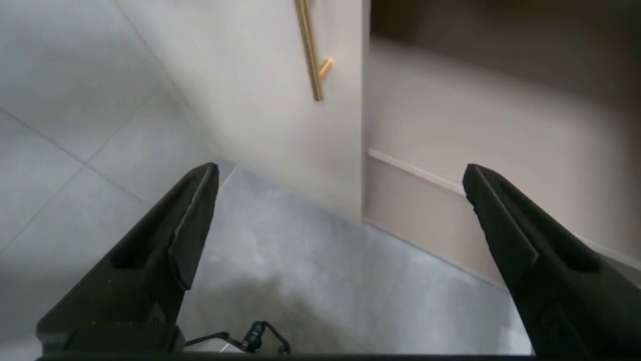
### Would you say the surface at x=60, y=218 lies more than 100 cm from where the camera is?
no

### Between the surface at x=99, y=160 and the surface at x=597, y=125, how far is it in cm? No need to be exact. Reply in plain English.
Approximately 85 cm.

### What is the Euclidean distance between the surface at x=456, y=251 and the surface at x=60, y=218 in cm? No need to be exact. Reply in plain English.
Estimated: 79 cm.

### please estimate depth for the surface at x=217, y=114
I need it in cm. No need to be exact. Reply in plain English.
Looks like 66 cm.

